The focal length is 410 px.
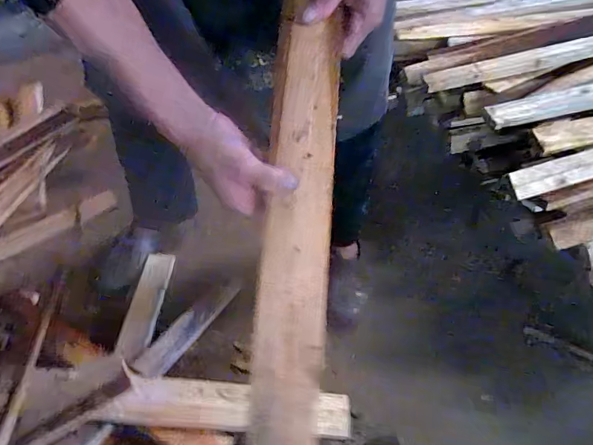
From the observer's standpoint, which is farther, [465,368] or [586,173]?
[465,368]

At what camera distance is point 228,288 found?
2.530 ft

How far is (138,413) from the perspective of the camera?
0.584 metres

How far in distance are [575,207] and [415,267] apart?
260 mm

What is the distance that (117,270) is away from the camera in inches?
31.05

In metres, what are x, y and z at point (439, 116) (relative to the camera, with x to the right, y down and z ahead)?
(0.253, -0.189, 0.721)

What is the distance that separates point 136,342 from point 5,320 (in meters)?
0.284

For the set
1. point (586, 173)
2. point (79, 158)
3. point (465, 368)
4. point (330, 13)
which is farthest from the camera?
point (79, 158)

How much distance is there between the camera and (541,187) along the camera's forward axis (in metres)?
0.549

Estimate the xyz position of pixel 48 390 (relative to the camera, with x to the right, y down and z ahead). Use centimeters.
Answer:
(-34.9, 23.6, 57.1)

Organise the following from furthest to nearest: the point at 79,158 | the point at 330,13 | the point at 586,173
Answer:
the point at 79,158 > the point at 586,173 > the point at 330,13

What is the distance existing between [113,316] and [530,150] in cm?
72.7

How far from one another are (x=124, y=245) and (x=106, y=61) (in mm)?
556

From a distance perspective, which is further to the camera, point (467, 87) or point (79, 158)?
point (79, 158)

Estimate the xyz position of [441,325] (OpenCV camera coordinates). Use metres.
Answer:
(0.243, 0.174, 0.685)

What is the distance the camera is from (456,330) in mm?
673

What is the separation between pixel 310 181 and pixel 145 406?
441mm

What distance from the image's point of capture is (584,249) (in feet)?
1.830

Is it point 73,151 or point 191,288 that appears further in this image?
point 73,151

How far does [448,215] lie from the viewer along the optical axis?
0.695 m

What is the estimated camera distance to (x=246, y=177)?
362mm

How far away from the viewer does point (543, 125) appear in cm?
58.6

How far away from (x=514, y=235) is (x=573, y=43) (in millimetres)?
386
